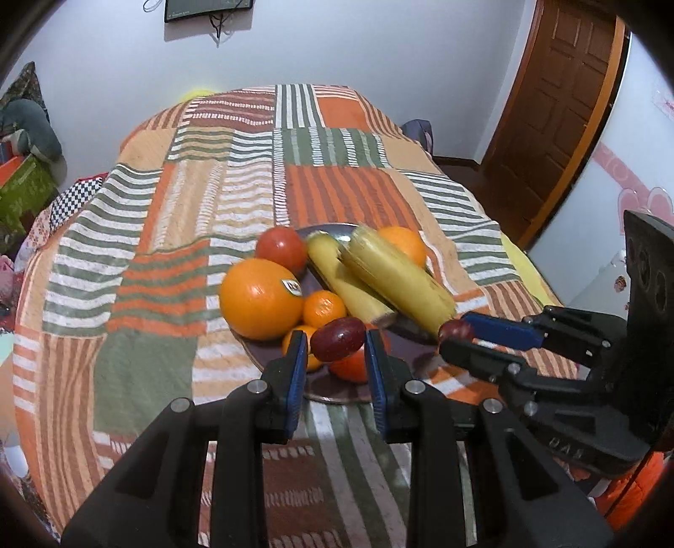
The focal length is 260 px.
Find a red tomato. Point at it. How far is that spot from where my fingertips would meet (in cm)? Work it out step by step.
Where the fingertips would meet: at (337, 339), depth ≈ 13.1 cm
Red tomato: at (282, 246), depth ≈ 22.5 cm
Ahead = object depth - fingertip depth = 22.5 - 13.1 = 9.4 cm
Right of the fingertips ≈ -4.9 cm
Down from the fingertips ≈ -5.7 cm
Total distance = √(ahead² + right² + down²) = √(9.4² + (-4.9)² + (-5.7)²) = 12.0 cm
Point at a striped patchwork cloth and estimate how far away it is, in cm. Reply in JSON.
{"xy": [122, 330], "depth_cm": 17.6}
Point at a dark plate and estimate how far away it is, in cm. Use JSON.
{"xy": [324, 387], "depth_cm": 17.9}
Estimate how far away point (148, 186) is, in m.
0.310
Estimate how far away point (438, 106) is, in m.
1.428
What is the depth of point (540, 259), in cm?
108.0
